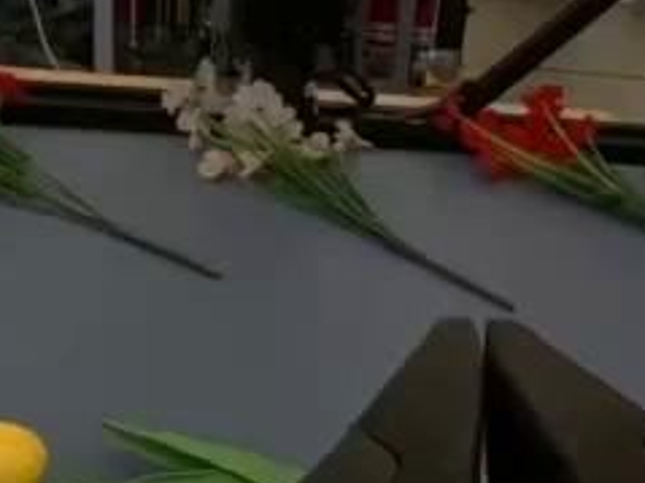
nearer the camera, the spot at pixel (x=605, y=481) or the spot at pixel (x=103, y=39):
the spot at pixel (x=605, y=481)
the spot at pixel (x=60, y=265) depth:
51.2 cm
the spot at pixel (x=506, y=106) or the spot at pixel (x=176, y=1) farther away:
the spot at pixel (x=176, y=1)
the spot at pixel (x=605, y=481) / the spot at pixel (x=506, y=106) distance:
78.3 cm
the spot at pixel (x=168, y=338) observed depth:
44.5 cm
